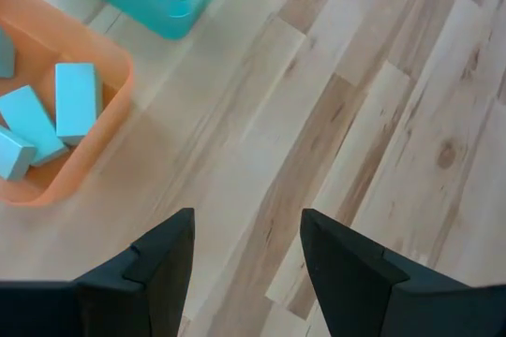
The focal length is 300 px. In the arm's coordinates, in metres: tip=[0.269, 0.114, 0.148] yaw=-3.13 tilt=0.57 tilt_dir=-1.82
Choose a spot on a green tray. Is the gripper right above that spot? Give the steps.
Green tray: at (161, 14)
Where the gripper would land: (208, 229)
Offset right in the picture: about -0.044 m
Offset up in the picture: about 0.178 m
Picture right, in the arm's axes = (cos(yaw), sin(yaw)) = (cos(-3.13), sin(-3.13)) = (-1.000, -0.012)
Picture up, in the arm's axes = (-sin(yaw), cos(yaw)) = (0.012, -1.000)
Move = offset right * picture right + offset up * picture up = -0.044 * (-1.000, -0.012) + 0.178 * (0.012, -1.000) = (0.046, -0.177) m
Target = tip + move = (0.269, 0.114) + (0.046, -0.177) = (0.315, -0.063) m
Distance to move = sqrt(0.046^2 + (-0.177)^2) = 0.183 m
Lined up (within 0.02 m)? 0.183 >= 0.02, so no
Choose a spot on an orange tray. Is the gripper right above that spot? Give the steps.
Orange tray: at (83, 149)
Where the gripper would land: (208, 229)
Offset right in the picture: about -0.090 m
Offset up in the picture: about 0.053 m
Picture right, in the arm's axes = (cos(yaw), sin(yaw)) = (cos(-3.13), sin(-3.13)) = (-1.000, -0.012)
Picture up, in the arm's axes = (-sin(yaw), cos(yaw)) = (0.012, -1.000)
Move = offset right * picture right + offset up * picture up = -0.090 * (-1.000, -0.012) + 0.053 * (0.012, -1.000) = (0.091, -0.052) m
Target = tip + move = (0.269, 0.114) + (0.091, -0.052) = (0.360, 0.062) m
Distance to move = sqrt(0.091^2 + (-0.052)^2) = 0.105 m
Lined up (within 0.02 m)? 0.105 >= 0.02, so no
